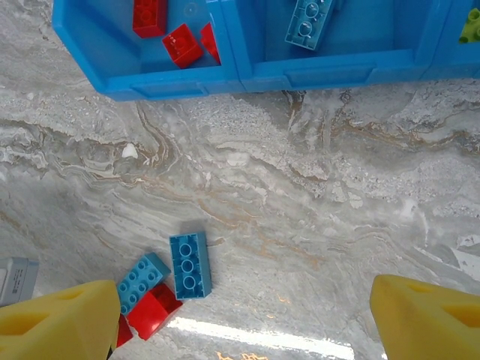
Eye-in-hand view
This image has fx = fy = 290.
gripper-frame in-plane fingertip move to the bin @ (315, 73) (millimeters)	63 to the right, 48 up
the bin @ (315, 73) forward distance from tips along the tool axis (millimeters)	194
